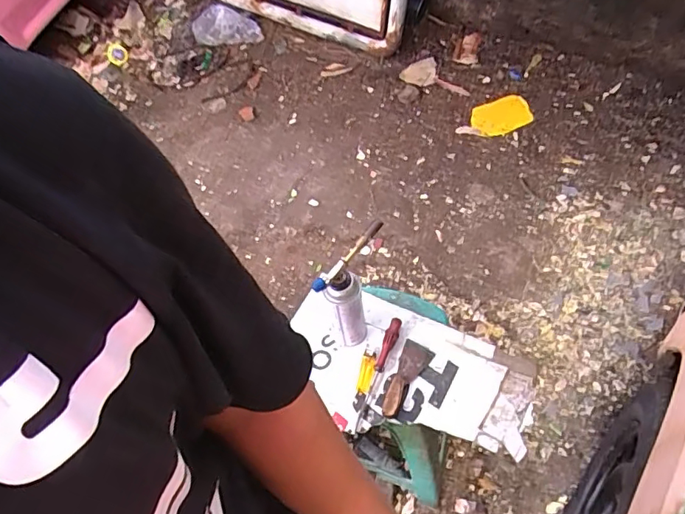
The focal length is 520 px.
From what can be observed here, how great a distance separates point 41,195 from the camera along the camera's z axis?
191 mm

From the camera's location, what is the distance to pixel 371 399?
89.7 centimetres

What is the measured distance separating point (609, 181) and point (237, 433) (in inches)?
58.87

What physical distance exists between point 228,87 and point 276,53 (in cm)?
21.0

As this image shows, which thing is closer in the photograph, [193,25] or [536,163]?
[536,163]

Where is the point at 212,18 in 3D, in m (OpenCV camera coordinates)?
(-0.495, -0.913, 2.052)

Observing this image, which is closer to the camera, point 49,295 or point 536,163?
point 49,295

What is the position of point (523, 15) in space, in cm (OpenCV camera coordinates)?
(61.7, -82.1, 178.7)

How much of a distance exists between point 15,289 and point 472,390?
2.627 feet

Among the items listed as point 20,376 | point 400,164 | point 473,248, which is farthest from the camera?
point 400,164

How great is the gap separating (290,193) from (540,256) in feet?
2.53

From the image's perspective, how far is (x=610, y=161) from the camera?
1.58 meters

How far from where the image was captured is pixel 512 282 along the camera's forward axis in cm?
143.4

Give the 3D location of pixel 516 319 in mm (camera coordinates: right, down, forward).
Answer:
(465, 168, 1376)

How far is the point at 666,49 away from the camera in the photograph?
1646mm

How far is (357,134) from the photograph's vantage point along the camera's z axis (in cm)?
174.4

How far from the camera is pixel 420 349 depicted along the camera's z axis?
93.2 cm

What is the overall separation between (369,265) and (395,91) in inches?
25.67

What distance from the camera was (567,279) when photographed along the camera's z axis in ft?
4.62

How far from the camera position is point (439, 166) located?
163.4 centimetres

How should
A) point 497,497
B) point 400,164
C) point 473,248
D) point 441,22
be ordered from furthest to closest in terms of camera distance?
1. point 441,22
2. point 400,164
3. point 473,248
4. point 497,497

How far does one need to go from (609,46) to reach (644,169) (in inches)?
18.33

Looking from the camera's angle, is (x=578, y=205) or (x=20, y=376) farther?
(x=578, y=205)
